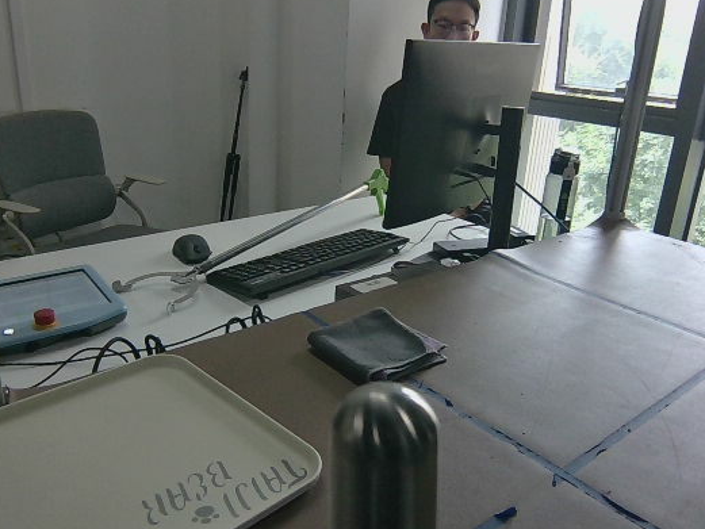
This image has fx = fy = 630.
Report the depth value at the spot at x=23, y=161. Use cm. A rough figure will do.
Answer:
226 cm.
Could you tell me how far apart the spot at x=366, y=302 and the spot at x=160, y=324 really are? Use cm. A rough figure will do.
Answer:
36 cm.
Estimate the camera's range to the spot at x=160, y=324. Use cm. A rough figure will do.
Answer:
102 cm.
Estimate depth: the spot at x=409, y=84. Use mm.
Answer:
1020 mm.
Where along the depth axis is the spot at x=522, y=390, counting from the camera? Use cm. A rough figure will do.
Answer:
70 cm.
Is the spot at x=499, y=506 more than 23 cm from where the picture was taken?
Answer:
Yes.
